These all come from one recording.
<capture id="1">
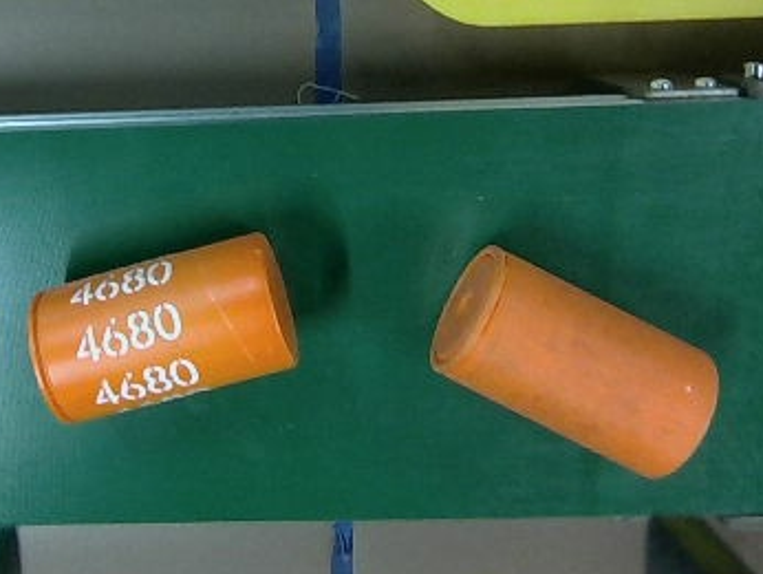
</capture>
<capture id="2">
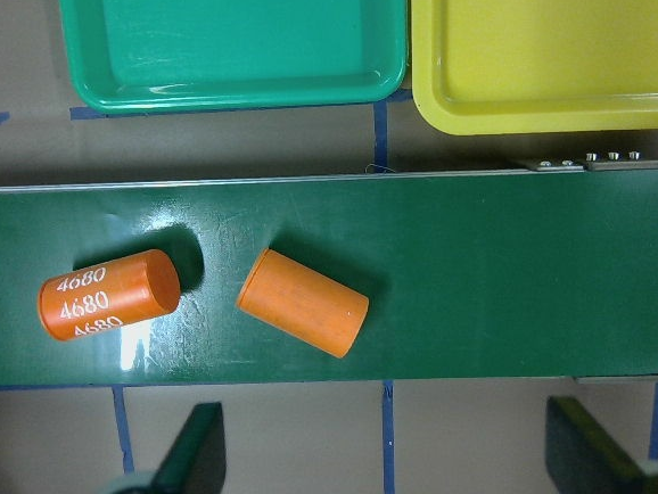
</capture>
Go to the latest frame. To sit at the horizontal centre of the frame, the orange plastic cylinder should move right.
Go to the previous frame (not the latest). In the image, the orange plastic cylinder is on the right.
